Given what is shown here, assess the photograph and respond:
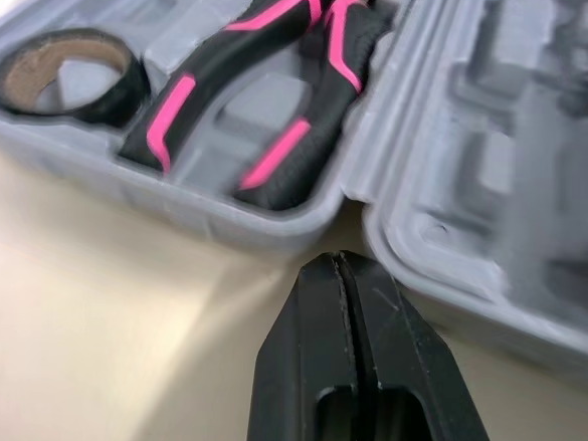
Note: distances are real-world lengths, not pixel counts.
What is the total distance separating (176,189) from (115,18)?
99mm

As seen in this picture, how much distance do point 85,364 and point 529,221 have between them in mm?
120

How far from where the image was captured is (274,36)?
0.438 ft

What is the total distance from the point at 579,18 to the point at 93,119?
0.588 ft

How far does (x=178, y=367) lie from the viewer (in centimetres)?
9.3

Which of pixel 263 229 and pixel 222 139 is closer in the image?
pixel 263 229

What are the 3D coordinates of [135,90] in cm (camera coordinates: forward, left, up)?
(12.1, 4.8, 3.9)

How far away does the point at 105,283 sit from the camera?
0.336ft

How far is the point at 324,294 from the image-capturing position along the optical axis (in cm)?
7.6

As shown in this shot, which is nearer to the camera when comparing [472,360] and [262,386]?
[262,386]

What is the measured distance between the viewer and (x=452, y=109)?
0.409 feet

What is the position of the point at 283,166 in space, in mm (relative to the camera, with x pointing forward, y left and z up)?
(99, 2, 13)

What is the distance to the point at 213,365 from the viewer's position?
93 millimetres

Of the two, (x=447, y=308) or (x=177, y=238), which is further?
(x=177, y=238)

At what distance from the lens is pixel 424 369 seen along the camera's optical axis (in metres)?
0.059

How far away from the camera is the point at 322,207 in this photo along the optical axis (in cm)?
9.3

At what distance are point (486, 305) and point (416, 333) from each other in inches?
0.88
